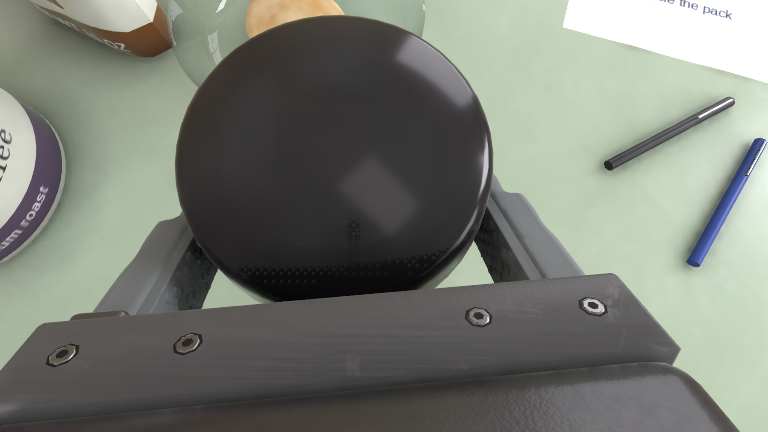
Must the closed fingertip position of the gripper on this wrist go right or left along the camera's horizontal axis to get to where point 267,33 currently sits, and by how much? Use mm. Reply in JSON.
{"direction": "left", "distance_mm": 19}

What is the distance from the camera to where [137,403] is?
6.0cm

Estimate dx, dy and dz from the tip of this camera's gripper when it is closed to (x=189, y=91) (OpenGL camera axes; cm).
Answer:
(-15.9, 10.1, -20.0)

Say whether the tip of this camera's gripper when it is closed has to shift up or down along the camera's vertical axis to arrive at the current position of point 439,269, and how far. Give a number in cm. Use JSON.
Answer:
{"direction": "down", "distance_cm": 2.4}

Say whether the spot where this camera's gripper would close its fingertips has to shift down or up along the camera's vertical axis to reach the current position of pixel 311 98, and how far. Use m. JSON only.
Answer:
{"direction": "up", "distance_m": 0.021}

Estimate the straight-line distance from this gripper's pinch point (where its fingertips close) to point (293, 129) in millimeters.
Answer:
61

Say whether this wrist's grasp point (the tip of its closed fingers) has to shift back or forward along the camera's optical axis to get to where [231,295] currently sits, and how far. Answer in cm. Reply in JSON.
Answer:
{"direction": "forward", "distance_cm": 15.5}

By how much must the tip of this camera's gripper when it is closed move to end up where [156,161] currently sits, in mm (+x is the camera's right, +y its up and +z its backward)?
(-179, 36, -182)

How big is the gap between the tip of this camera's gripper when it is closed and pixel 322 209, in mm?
65

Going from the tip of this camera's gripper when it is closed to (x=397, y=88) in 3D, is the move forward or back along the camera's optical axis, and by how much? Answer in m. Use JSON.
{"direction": "back", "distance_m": 0.055}

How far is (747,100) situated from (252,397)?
1.617 ft

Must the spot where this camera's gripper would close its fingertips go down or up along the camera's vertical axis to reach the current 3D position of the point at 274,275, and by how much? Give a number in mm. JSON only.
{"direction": "down", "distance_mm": 25}

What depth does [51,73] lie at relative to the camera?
0.364m

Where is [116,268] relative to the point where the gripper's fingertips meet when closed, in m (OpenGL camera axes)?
(-0.197, -0.052, -0.158)

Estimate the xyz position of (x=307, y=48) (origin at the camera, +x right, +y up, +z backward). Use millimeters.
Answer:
(-21, 46, -113)

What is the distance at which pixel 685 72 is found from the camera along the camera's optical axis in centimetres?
38.1

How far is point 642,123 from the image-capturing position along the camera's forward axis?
0.366 m

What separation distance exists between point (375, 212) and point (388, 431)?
0.054 meters

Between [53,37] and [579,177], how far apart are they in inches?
19.36

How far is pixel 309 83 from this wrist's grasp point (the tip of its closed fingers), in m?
0.061
